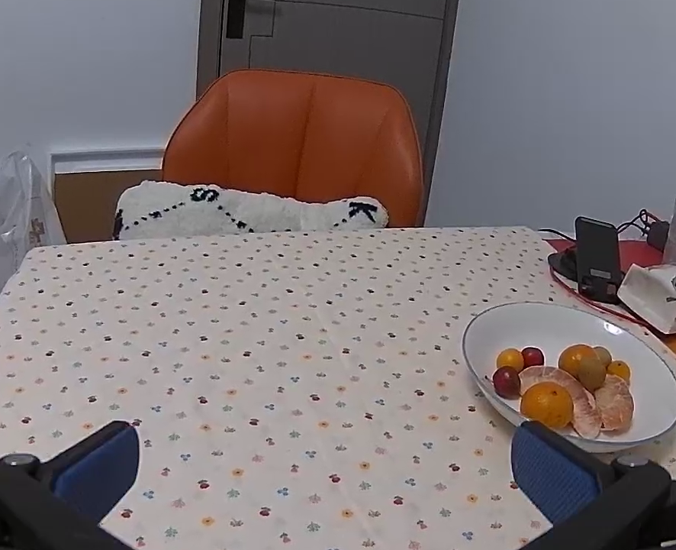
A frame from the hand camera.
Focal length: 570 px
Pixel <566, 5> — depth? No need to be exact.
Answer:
134 centimetres
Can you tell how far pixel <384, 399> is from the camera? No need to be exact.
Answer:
46 centimetres
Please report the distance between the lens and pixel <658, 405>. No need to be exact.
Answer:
44 centimetres
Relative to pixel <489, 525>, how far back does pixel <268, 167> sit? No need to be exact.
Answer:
71 centimetres
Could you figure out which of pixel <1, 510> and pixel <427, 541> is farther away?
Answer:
Pixel <427, 541>
